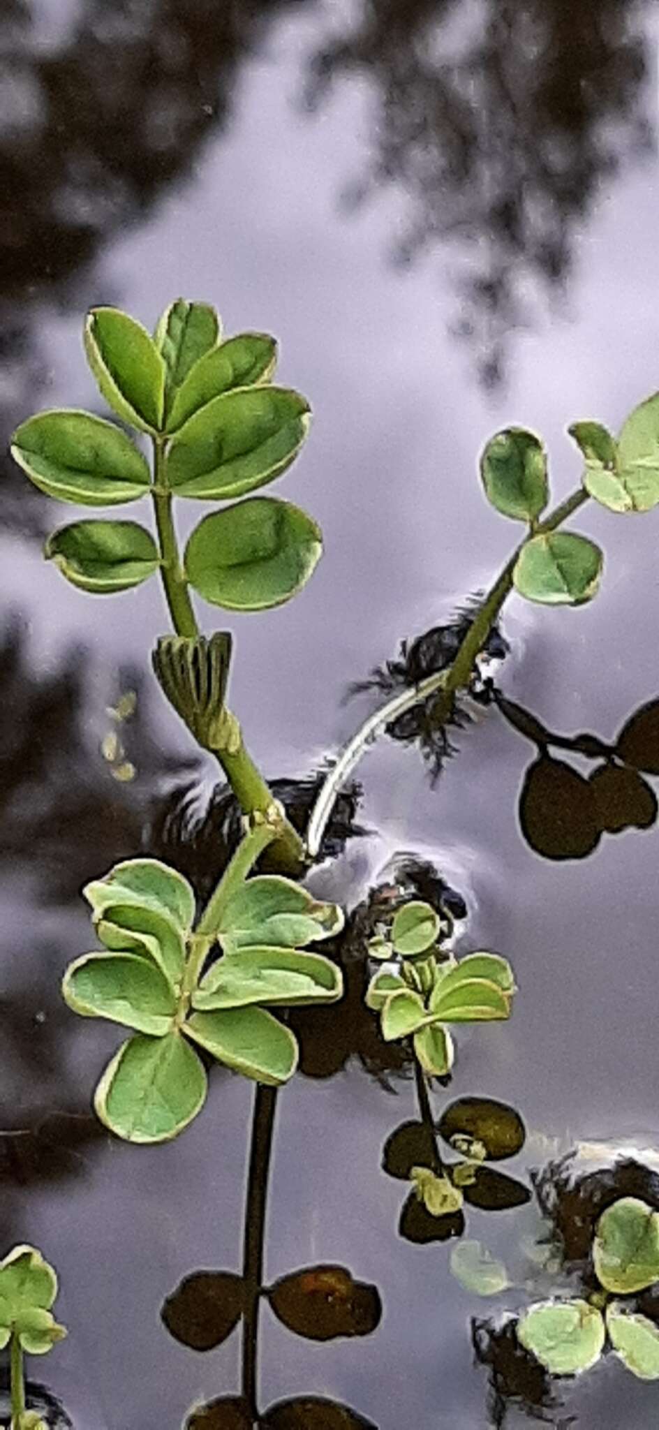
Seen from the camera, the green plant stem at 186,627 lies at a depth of 360 millimeters.
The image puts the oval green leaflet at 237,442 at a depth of 348 millimeters.
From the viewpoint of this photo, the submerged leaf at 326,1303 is 360 millimeters away.
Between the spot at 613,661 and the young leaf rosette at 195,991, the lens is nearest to the young leaf rosette at 195,991.
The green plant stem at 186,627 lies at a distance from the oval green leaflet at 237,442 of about 27 millimeters.
